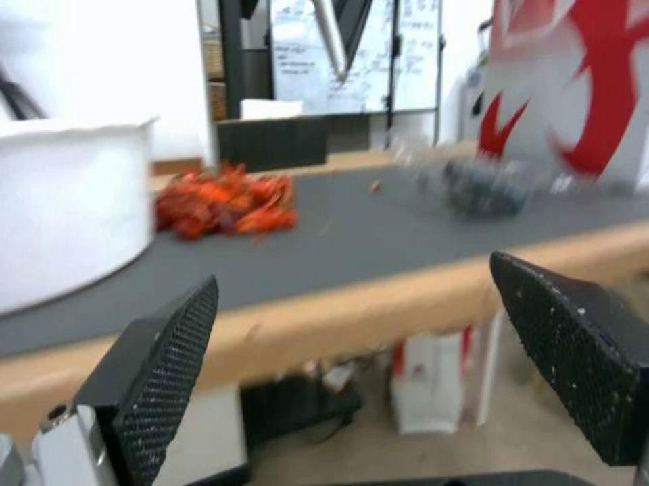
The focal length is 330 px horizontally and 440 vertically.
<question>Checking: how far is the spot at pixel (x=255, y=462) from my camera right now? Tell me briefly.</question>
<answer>109.8 cm.</answer>
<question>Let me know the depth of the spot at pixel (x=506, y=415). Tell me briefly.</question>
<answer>Approximately 123.0 cm.</answer>
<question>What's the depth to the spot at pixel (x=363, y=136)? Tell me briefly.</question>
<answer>About 287.1 cm from the camera.</answer>
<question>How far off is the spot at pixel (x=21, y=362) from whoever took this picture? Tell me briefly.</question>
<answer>About 17.6 cm.</answer>
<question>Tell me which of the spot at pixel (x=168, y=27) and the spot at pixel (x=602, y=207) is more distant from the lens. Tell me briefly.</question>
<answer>Farther: the spot at pixel (x=168, y=27)</answer>
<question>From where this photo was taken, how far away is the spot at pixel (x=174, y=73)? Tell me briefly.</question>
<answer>Somewhere near 70.5 cm.</answer>
